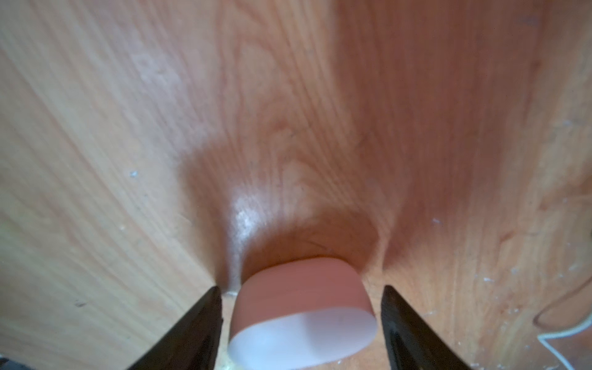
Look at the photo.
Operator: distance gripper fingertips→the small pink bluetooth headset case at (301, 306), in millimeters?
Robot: My estimate: 25 millimeters.
